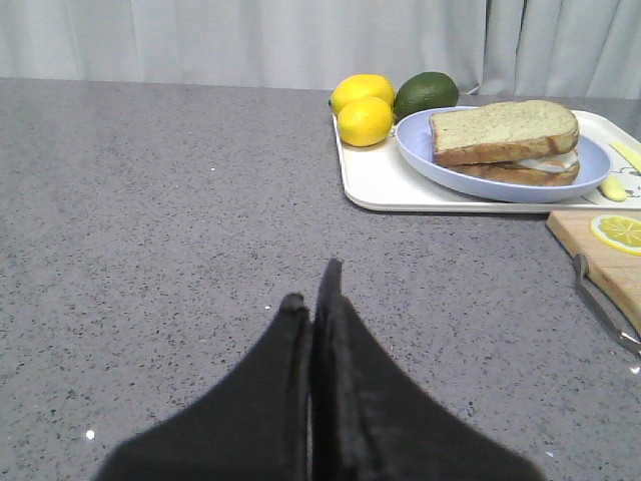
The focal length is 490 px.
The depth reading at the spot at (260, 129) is 63.0 cm.
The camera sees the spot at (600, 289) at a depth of 38.5 cm.
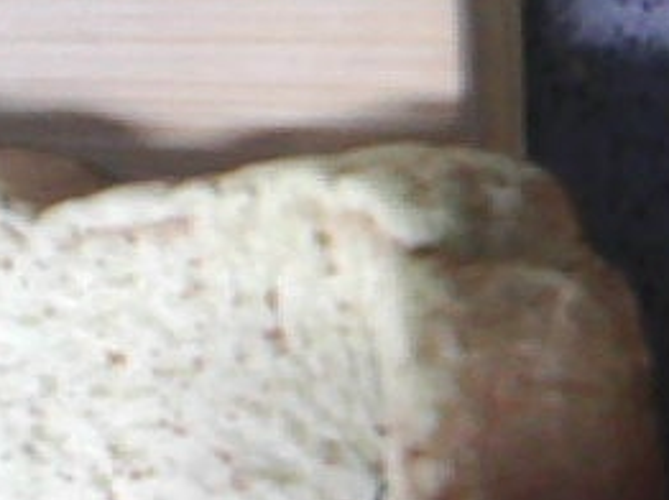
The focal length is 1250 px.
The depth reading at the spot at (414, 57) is 13.1 cm.
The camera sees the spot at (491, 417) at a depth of 8.6 cm.
